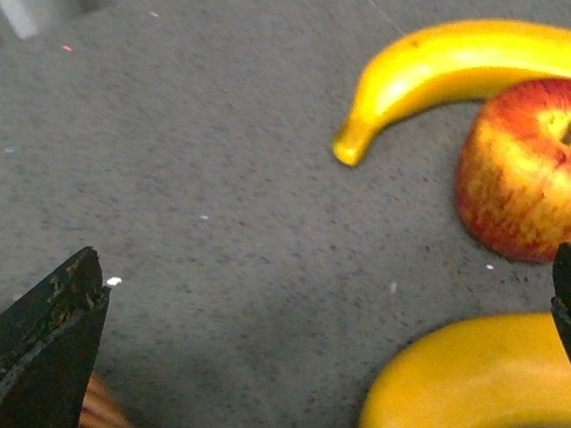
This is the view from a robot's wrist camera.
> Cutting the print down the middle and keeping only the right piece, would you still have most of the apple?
yes
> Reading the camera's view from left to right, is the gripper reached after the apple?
no
